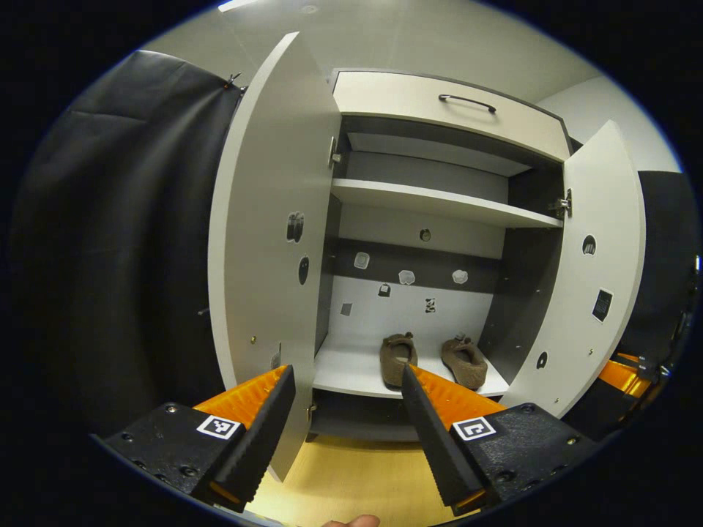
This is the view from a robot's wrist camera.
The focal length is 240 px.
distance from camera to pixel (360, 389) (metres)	0.41
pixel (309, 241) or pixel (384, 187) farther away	pixel (384, 187)
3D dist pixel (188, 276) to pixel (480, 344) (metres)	0.96
